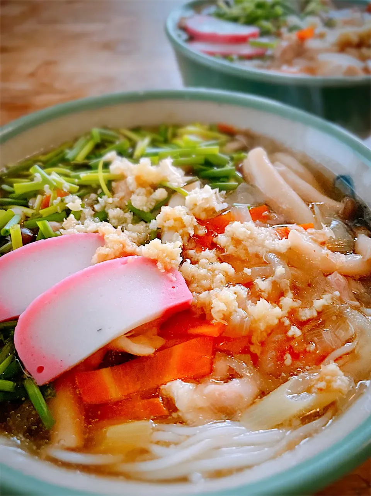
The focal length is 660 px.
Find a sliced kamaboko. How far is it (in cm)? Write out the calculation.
Location: (94, 312)
Edge pixels: (17, 351), (176, 271)
Size in pixels = sqrt((176 - 17)^2 + (351 - 271)^2) = 178 px
Actual size: about 5.1 cm
Depth = focal length * actual size / size in pixels = 660 * 5.1 / 178 = 18.9 cm
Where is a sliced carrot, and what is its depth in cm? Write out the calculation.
Location: (147, 372)
Edge pixels: (80, 392), (213, 352)
Size in pixels = sqrt((213 - 80)^2 + (392 - 352)^2) = 139 px
Actual size: about 4.0 cm
Depth = focal length * actual size / size in pixels = 660 * 4.0 / 139 = 19.0 cm
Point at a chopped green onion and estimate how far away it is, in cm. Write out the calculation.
Location: (189, 152)
Edge pixels: (158, 154), (218, 149)
Size in pixels = sqrt((218 - 158)^2 + (154 - 149)^2) = 60 px
Actual size: about 2.3 cm
Depth = focal length * actual size / size in pixels = 660 * 2.3 / 60 = 25.3 cm
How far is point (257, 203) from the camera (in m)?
0.236
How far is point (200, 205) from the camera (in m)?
0.220
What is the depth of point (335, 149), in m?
0.244
